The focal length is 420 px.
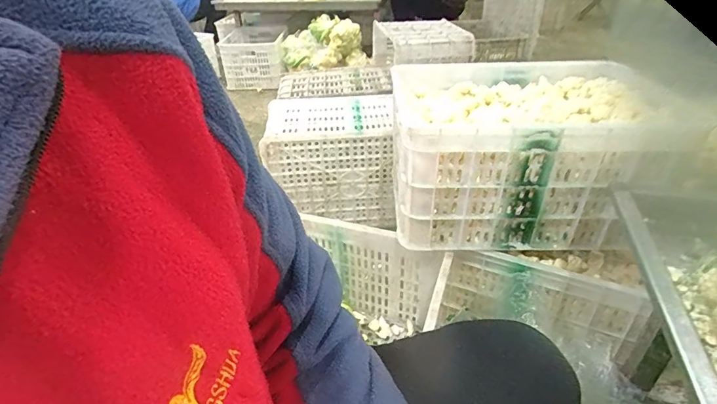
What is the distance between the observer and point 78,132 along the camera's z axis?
0.151 meters

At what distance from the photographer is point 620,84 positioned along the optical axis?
90.9cm

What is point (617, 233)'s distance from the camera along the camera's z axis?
0.849m

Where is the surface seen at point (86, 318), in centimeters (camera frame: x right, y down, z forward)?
(-9.4, 4.0, 14.3)

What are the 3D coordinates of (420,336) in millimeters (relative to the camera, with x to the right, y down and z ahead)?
(70, 151, 467)

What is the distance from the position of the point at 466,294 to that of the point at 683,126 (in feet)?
1.722

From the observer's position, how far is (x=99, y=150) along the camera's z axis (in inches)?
6.11

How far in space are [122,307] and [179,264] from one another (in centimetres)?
2.7

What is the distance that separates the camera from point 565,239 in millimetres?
864

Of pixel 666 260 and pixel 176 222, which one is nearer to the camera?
pixel 176 222

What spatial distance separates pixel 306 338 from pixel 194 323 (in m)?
0.154

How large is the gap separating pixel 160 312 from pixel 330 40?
2.667m

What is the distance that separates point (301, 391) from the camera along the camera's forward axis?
0.310 metres

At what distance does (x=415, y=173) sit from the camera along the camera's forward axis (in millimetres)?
781

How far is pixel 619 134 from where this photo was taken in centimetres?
71.3

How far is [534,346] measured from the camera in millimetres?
426

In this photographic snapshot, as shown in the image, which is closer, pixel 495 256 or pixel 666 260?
pixel 666 260

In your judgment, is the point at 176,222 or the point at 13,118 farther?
the point at 176,222

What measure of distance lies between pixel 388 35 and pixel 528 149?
104.5cm

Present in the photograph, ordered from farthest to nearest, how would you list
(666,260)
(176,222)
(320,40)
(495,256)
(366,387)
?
(320,40), (495,256), (666,260), (366,387), (176,222)

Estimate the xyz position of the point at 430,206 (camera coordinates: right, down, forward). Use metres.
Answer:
(0.140, 0.008, 0.801)

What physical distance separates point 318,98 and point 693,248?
114.8cm

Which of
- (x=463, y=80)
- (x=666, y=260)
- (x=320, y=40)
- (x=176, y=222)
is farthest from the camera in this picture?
(x=320, y=40)
